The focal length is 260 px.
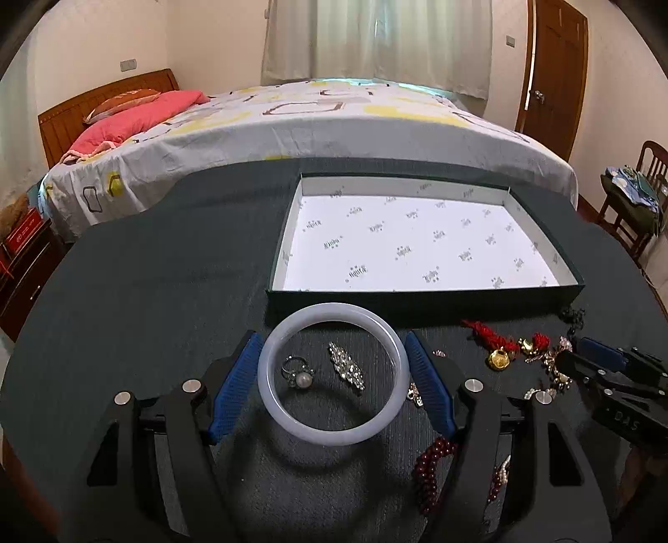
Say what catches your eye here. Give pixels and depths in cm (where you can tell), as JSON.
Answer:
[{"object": "pearl ring", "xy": [297, 372]}, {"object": "crystal brooch", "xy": [345, 366], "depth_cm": 17.0}, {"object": "pale jade bangle", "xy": [267, 389]}, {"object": "bed", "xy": [317, 125], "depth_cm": 49.0}, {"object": "empty white-lined box", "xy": [418, 246], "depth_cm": 27.1}]

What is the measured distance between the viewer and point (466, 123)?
52.0 cm

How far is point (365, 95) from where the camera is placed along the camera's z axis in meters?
0.808

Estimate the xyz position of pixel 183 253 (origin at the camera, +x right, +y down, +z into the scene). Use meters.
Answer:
(-0.179, -0.019, 0.270)

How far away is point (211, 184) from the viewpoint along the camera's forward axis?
16.77 inches

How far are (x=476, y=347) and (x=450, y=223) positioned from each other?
0.175 metres

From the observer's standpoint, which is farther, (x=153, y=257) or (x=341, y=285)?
(x=153, y=257)

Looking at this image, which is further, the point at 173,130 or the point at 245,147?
the point at 173,130

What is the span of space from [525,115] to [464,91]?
2.108 feet

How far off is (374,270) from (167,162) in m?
0.618

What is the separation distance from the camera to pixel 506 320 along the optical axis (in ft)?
0.648

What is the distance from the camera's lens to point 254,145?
0.512 metres

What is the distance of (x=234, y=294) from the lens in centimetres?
22.7

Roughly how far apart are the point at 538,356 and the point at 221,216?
1.322 ft

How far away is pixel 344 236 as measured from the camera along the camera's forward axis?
11.14 inches

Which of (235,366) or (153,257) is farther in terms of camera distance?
(153,257)

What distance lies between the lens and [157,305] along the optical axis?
21.4 cm

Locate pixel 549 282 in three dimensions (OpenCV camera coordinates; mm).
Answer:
(258, 15, 228)
